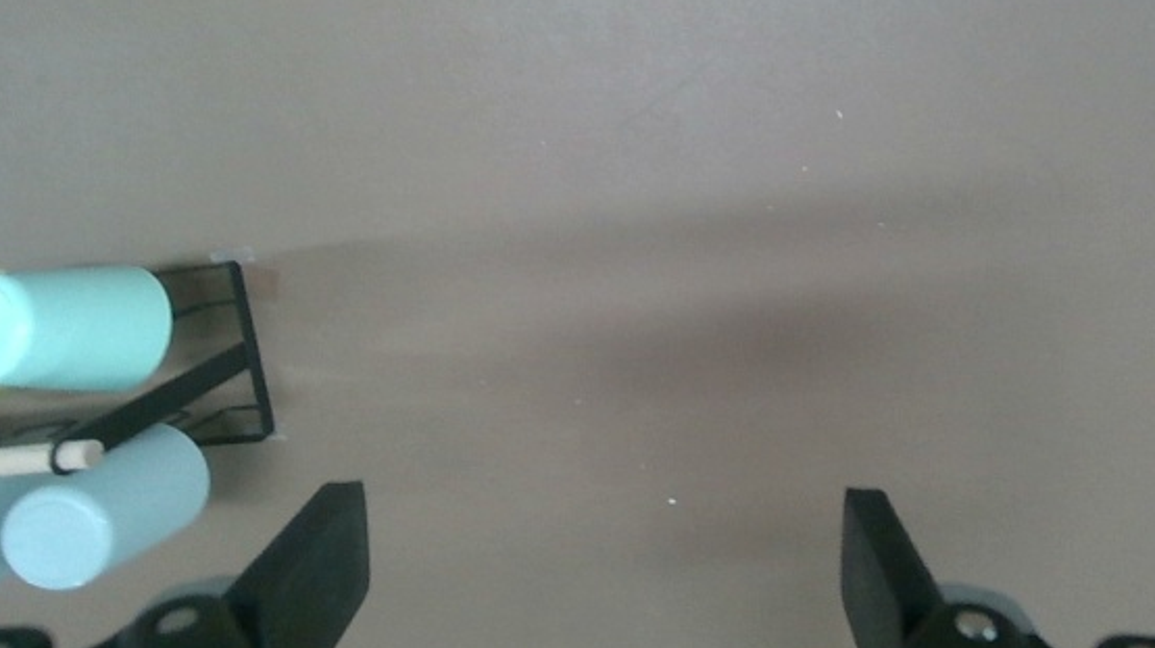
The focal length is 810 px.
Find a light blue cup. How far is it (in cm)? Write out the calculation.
Position in the image: (84, 328)
Opposite edges: (83, 269), (83, 390)
Size in pixels = 390 - 269 = 121 px
Actual size ≈ 6.7 cm
Distance = focal length · actual size / size in pixels = 810 · 6.7 / 121 = 44.9 cm
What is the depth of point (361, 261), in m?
0.56
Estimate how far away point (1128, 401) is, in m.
0.56
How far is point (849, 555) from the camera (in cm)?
14.9
